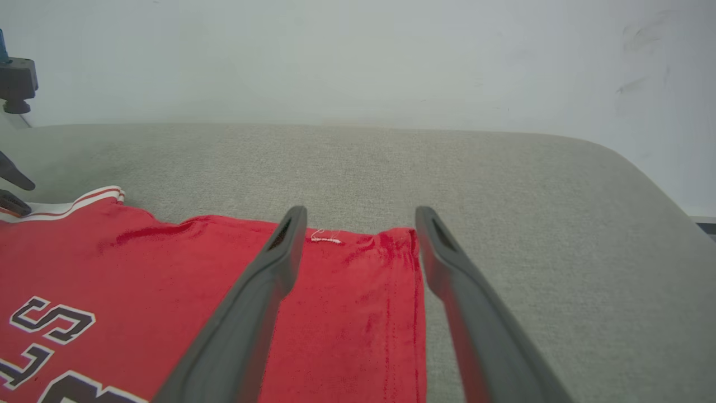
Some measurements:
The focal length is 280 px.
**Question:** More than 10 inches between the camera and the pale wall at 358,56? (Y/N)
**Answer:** Y

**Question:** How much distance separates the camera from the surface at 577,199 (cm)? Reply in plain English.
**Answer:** From where the picture was taken, the surface at 577,199 is about 27.1 centimeters away.

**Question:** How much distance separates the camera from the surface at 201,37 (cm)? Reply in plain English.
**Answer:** Relative to the camera, the surface at 201,37 sits at a depth of 50.0 centimeters.

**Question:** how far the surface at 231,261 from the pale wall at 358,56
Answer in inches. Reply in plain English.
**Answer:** Measured in 3D, the distance from the surface at 231,261 to the pale wall at 358,56 is 16.5 inches.

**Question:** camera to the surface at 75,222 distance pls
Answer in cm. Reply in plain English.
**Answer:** From where the picture was taken, the surface at 75,222 is about 23.6 centimeters away.

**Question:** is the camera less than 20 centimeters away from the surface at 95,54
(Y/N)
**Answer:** N

